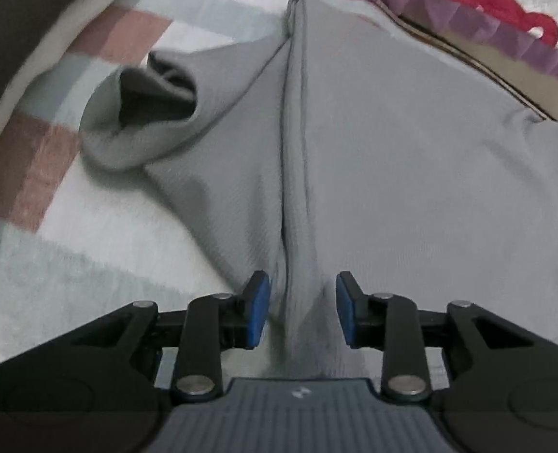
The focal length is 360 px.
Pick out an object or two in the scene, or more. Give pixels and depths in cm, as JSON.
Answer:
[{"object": "grey garment", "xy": [416, 169], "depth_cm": 22.8}, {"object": "checked blanket", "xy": [68, 207], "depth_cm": 17.2}]

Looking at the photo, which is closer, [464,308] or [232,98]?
[464,308]

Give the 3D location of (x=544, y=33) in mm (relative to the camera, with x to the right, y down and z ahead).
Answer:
(352, -251, 331)

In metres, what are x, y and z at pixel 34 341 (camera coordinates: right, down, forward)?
(-0.119, 0.058, 0.139)

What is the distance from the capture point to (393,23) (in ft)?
1.196

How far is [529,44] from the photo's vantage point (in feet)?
1.159

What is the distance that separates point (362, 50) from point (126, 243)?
0.746ft

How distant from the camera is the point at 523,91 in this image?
436 mm

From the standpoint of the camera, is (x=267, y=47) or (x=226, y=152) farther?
(x=267, y=47)

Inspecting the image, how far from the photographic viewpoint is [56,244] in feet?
0.532

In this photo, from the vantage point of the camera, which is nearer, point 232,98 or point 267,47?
point 232,98

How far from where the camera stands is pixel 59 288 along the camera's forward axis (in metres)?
0.155

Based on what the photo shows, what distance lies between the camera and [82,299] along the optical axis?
6.17 inches

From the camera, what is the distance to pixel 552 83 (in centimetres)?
39.9

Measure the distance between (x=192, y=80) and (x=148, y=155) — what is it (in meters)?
0.043

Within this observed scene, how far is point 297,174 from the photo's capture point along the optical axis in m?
0.180

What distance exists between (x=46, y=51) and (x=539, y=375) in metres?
0.252

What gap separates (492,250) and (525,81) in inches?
14.81
